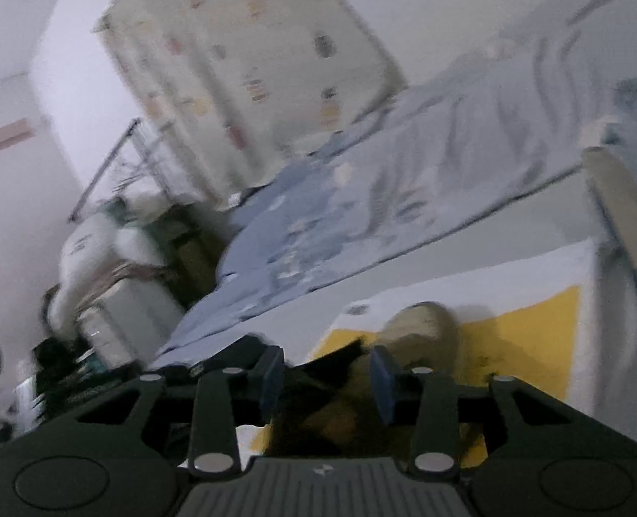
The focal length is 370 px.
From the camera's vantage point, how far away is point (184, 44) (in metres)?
1.50

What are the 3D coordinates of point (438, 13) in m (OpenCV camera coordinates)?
(0.423, -0.871, 1.078)

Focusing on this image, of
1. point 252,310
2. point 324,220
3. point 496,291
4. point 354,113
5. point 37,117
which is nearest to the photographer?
point 496,291

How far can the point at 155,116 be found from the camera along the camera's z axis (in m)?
1.76

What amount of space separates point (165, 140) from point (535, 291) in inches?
75.26

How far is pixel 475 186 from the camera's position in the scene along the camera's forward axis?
72.4 cm

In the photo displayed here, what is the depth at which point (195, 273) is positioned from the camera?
1752mm

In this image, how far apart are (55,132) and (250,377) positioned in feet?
9.90

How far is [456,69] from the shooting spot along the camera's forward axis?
1008mm

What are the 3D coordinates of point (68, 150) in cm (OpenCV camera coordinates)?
(-181.1, -78.8, 220.0)

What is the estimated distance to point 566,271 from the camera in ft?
0.97

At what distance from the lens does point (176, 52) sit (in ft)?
5.04

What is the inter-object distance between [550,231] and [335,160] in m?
0.78

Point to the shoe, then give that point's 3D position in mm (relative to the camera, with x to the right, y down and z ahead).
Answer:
[419,328], at (93, 64, 335)

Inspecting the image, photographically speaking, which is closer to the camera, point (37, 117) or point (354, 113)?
point (354, 113)

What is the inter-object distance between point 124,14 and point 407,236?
6.463ft

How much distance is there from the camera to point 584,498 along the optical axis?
0.124 feet

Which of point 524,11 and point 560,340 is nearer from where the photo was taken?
point 560,340
